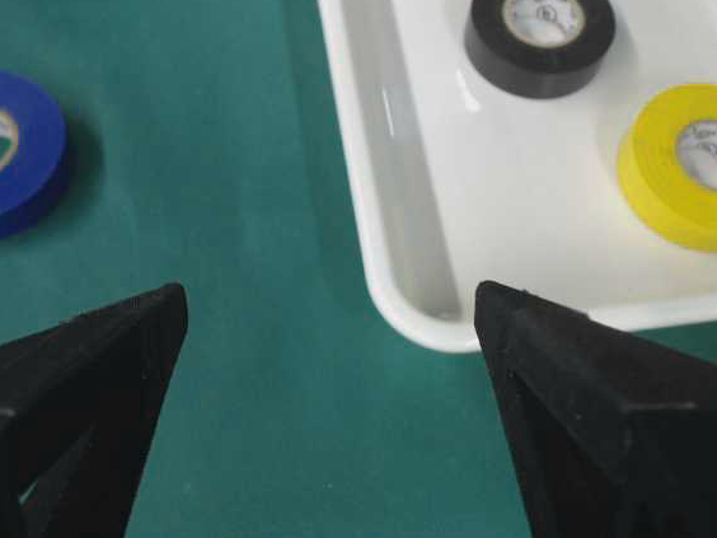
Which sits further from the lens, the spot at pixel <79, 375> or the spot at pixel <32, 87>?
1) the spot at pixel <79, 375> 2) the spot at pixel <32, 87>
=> 2
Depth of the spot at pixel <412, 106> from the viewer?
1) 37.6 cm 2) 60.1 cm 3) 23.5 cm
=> 1
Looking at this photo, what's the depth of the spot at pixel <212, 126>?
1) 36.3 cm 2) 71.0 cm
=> 1
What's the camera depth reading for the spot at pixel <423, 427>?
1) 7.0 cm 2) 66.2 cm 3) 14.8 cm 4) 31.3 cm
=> 4
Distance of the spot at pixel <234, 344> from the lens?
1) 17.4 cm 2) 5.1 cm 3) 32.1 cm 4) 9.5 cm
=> 3
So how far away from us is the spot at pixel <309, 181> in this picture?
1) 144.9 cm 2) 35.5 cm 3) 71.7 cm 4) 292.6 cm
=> 2
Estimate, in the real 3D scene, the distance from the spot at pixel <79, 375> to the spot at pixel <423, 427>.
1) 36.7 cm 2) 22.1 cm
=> 2
